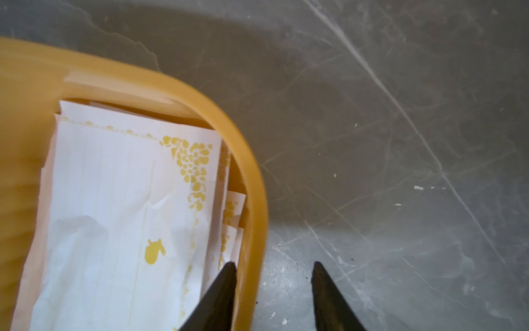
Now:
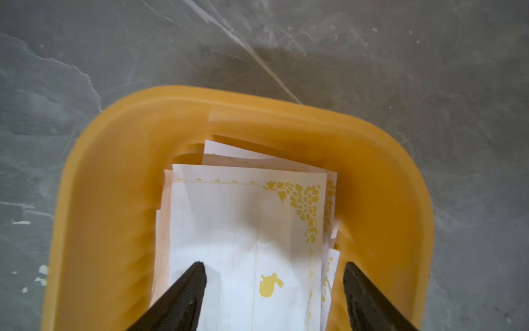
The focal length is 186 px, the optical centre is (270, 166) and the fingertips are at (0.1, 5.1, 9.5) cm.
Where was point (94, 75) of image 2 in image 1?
[161, 54]
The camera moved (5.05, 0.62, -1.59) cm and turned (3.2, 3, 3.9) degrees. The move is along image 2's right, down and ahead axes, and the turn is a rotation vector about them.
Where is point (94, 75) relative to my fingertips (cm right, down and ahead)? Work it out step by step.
In image 1: (161, 54)
Lens distortion: small
Without the rotation = (161, 54) rotated by (-3.2, -3, -3.9) degrees = (144, 72)
Parallax in x = 144 - 94 = 50 px
Pixels from centre = 144 - 270 = -126 px
Depth = (focal length · move right - pixels from centre · move ahead) / parallax = (186 · 5.05 - (-126) · (-1.59)) / 50 = (939.3 - 200.34) / 50 = 738.96 / 50 = 14.8 cm
Right of the camera ≈ -14.0 cm
Down from the camera ≈ -6.8 cm
From the fingertips = (right, down, depth) - fingertips = (-14.0, -6.8, 14.8) - (0.1, 5.1, 9.5) = (-14.1, -11.9, 5.3) cm
Between the fingers? no
